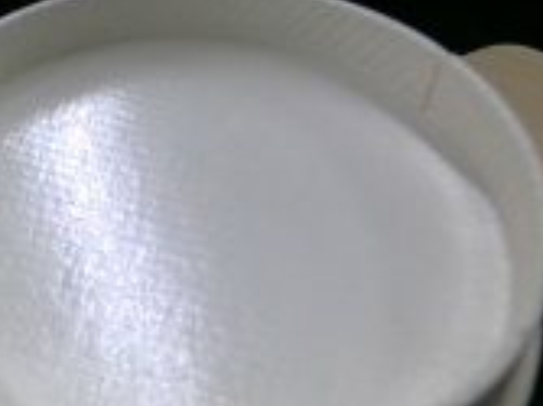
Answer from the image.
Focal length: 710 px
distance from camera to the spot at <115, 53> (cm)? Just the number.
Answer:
9.4
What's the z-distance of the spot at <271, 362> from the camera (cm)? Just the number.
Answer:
6.9
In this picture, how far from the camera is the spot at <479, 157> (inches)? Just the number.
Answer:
3.4
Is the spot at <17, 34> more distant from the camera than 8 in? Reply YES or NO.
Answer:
NO
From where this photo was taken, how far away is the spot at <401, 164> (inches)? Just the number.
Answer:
3.5
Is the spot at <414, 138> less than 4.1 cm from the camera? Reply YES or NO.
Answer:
NO
